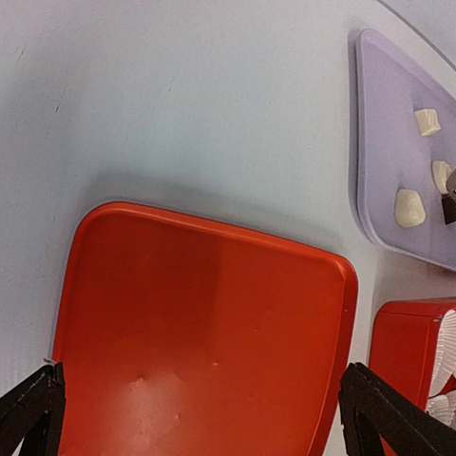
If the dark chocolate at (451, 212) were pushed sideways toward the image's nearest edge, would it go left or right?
Right
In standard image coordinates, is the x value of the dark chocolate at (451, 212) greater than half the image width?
Yes
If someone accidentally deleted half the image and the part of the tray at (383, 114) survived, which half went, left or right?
Left
